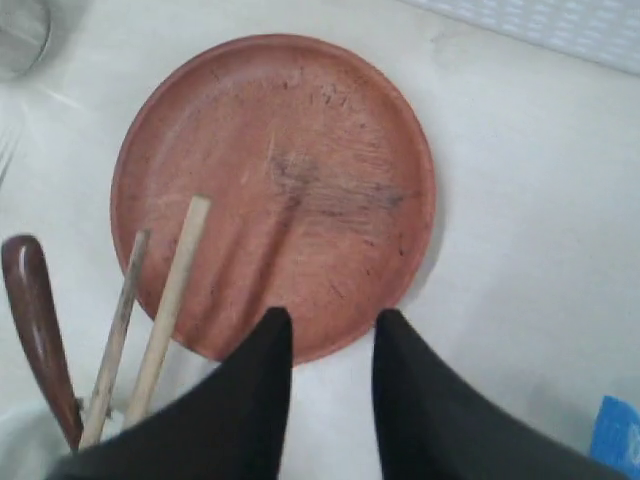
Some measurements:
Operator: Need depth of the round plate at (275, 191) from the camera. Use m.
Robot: Maybe 0.230 m.
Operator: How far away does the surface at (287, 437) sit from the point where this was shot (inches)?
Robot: The depth is 8.7 in.
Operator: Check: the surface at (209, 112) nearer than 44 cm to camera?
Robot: Yes.
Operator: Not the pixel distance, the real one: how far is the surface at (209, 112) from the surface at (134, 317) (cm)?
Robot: About 10.8 cm apart.
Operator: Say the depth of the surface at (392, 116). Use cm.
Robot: About 20.6 cm from the camera.
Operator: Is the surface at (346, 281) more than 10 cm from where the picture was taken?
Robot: Yes.
